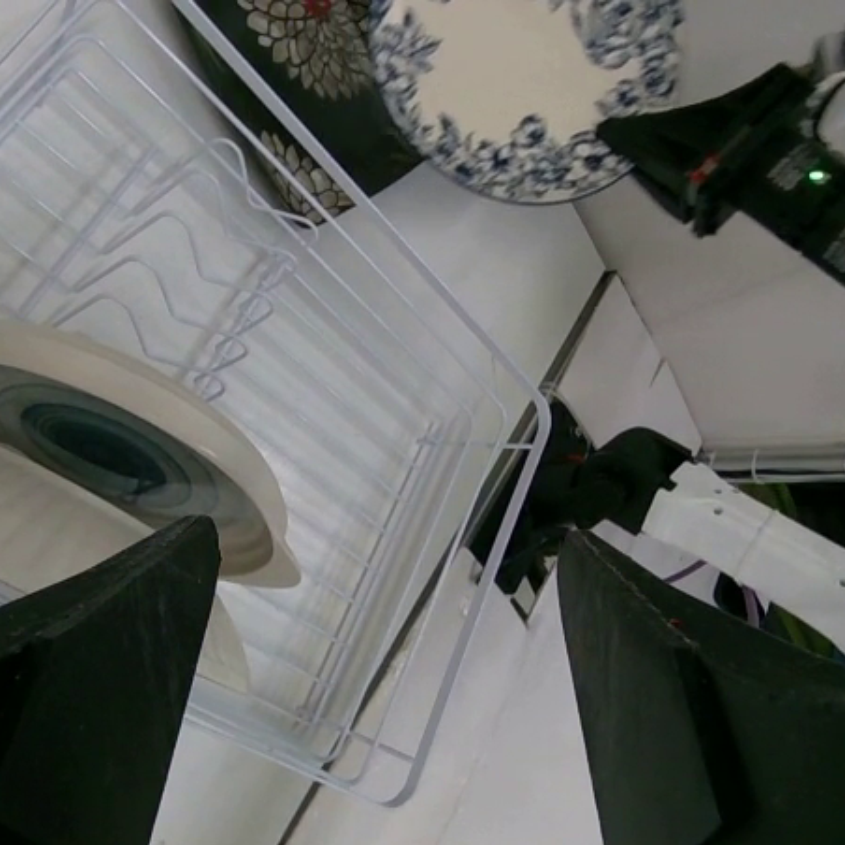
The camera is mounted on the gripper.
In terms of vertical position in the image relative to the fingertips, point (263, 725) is further down.
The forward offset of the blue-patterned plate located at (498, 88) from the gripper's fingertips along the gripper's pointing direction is 43.3 cm.
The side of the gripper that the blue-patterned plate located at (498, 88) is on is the right.
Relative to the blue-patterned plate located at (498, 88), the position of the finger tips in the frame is lower.
